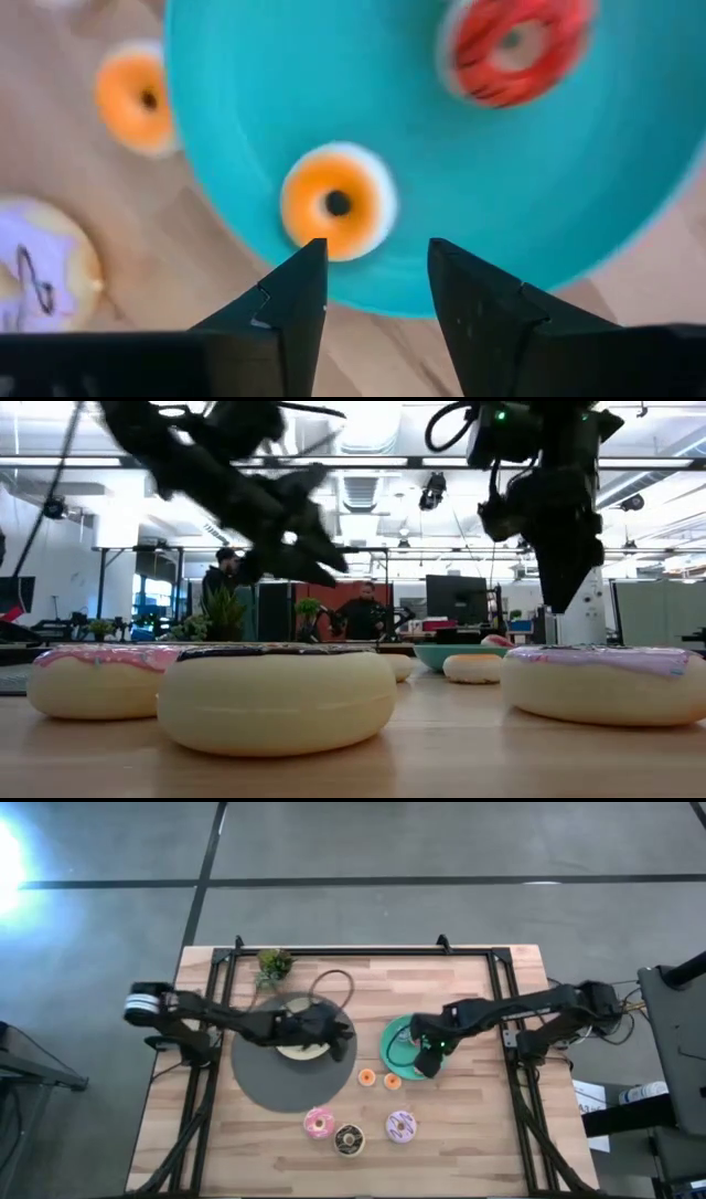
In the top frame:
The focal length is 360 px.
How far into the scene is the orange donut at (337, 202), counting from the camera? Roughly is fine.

Approximately 149 millimeters.

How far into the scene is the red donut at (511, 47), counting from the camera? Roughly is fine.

Approximately 124 millimeters.

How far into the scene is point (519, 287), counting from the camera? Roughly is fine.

Approximately 75 millimeters.

